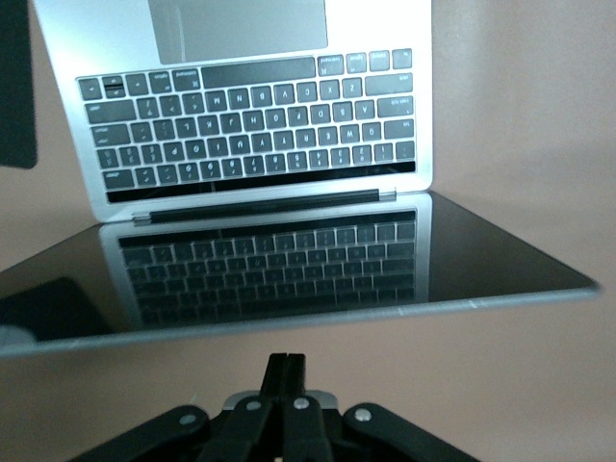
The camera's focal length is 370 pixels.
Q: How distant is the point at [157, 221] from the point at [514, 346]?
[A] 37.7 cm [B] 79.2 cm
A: A
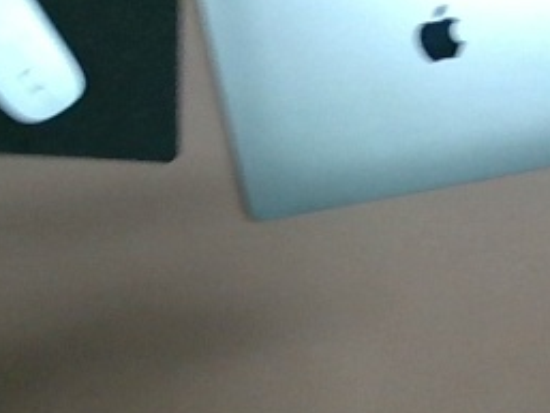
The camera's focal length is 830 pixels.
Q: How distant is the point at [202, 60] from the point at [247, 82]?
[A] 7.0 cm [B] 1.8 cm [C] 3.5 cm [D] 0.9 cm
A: C
